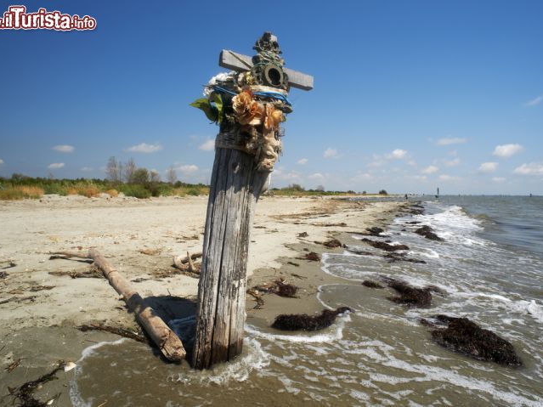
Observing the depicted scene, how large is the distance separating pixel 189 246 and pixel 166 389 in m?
5.26

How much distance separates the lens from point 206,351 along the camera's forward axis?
2779 mm

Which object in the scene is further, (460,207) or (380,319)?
(460,207)

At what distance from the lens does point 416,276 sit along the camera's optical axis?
6760mm

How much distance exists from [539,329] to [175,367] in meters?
5.27

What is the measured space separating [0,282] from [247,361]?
13.3ft

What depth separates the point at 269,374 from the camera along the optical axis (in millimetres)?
2850

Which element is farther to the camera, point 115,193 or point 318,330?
point 115,193

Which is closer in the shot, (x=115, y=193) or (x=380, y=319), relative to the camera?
(x=380, y=319)

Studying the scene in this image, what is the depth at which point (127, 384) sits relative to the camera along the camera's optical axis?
2567 mm

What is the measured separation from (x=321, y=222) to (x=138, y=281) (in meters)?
11.8

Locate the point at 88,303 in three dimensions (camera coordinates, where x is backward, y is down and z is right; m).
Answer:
(-3.87, 1.33, -2.42)

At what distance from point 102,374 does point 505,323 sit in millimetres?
5573

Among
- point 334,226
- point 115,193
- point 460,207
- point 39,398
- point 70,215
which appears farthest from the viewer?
point 460,207

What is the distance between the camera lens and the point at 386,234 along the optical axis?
13.2 m

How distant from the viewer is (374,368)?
10.3 feet

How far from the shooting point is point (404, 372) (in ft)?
10.2

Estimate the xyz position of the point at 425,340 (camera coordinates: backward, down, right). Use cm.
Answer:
(-385, 183, 206)

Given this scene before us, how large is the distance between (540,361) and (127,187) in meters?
25.1

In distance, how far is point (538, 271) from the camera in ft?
26.0

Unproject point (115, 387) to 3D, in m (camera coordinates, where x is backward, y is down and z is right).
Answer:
(-2.52, 1.59, -1.35)

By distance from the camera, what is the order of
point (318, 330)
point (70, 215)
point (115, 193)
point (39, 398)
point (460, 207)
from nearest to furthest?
point (39, 398) < point (318, 330) < point (70, 215) < point (115, 193) < point (460, 207)

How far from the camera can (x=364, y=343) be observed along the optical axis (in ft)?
11.9
